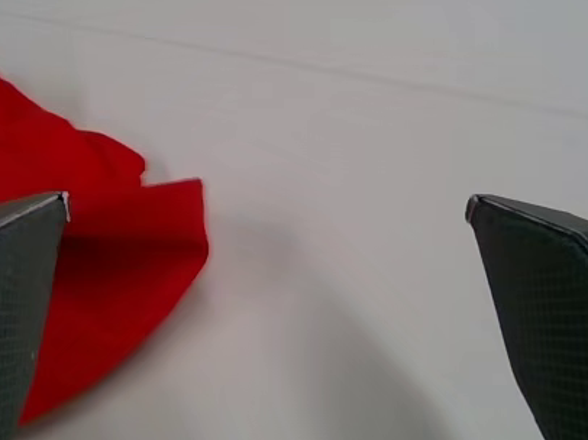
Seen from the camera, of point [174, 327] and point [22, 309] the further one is point [174, 327].
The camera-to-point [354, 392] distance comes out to 14.1 centimetres.
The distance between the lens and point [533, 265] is 8.4 centimetres.
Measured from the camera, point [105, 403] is 14.5 centimetres away.
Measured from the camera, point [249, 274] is 17.0 centimetres away.
